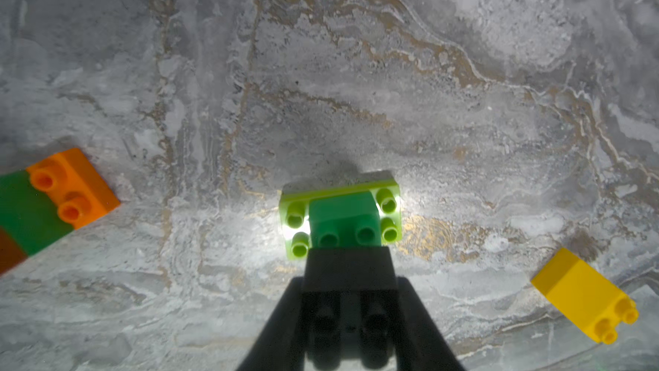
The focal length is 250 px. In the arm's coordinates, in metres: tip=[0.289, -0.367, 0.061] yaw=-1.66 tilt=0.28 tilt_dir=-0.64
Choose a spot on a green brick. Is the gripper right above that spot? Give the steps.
Green brick: at (338, 211)
Where the gripper would land: (351, 292)
Error right in the picture ≈ -0.003 m
Error up in the picture ≈ 0.019 m
Picture right, in the arm's axes = (cos(yaw), sin(yaw)) = (cos(-1.66), sin(-1.66)) = (-0.089, -0.996)
Picture up, in the arm's axes = (-sin(yaw), cos(yaw)) = (0.996, -0.089)
Move = error right * picture right + error up * picture up = -0.003 * (-0.089, -0.996) + 0.019 * (0.996, -0.089) = (0.019, 0.001) m
Target = tip + move = (0.289, -0.367) + (0.019, 0.001) = (0.308, -0.366) m
Length of the move = sqrt(0.019^2 + 0.001^2) = 0.019 m
Lined up (within 0.02 m)? 0.019 < 0.02, so yes
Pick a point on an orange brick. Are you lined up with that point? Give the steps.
Orange brick: at (63, 176)
Where the gripper would land: (351, 292)
Error right in the picture ≈ -0.124 m
Error up in the picture ≈ 0.035 m
Picture right, in the arm's axes = (cos(yaw), sin(yaw)) = (cos(-1.66), sin(-1.66)) = (-0.089, -0.996)
Picture up, in the arm's axes = (-sin(yaw), cos(yaw)) = (0.996, -0.089)
Move = error right * picture right + error up * picture up = -0.124 * (-0.089, -0.996) + 0.035 * (0.996, -0.089) = (0.046, 0.120) m
Target = tip + move = (0.289, -0.367) + (0.046, 0.120) = (0.335, -0.247) m
Length of the move = sqrt(0.046^2 + 0.120^2) = 0.129 m
Lined up (within 0.02 m)? 0.129 >= 0.02, so no
